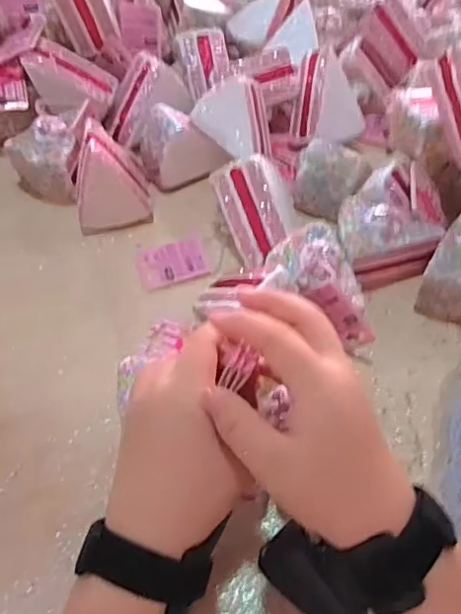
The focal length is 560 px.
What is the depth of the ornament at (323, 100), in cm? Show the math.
Edge pixels: (327, 47), (327, 141)
True span ~ 9.3 cm
Apparent span = 141 - 47 = 94 px
Distance = focal length * true span / apparent span = 560 * 9.3 / 94 = 55.4 cm
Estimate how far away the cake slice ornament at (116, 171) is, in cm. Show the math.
Edge pixels: (92, 119), (111, 230)
True span ~ 10.1 cm
Apparent span = sqrt((111 - 92)**2 + (230 - 119)**2) = 113 px
Distance = focal length * true span / apparent span = 560 * 10.1 / 113 = 50.1 cm
